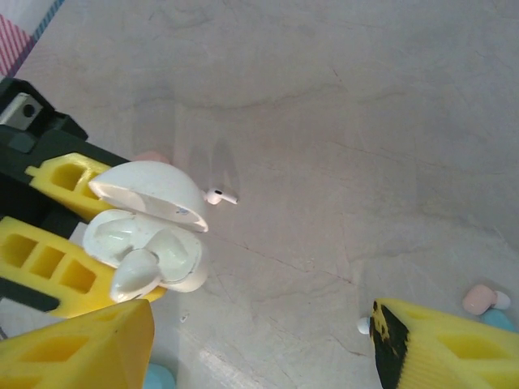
Query: how far the white earbud at (215, 194) from gripper fingers
In centimeters, please. Format: JSON
Result: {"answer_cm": 22.8}
